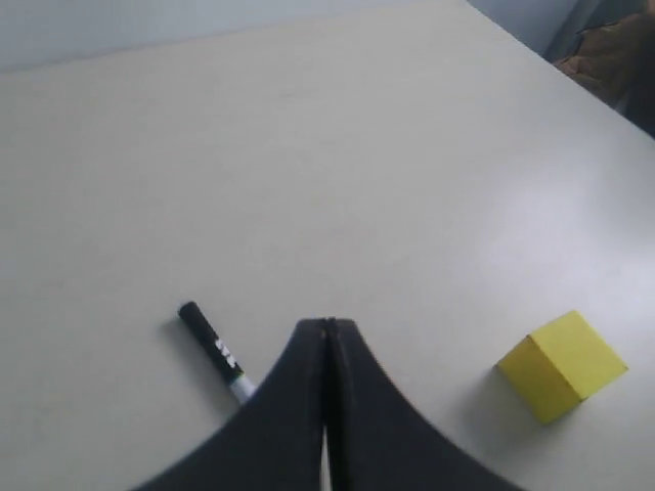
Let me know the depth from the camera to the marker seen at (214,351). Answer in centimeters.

I'd estimate 40.3 cm.

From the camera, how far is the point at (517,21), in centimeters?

143.6 cm, roughly.

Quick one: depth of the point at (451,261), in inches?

20.1 in from the camera.

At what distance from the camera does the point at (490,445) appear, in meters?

Estimated at 0.396 m.

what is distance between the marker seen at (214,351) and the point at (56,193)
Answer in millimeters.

Roughly 220 mm in a straight line.

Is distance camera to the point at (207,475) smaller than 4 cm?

no

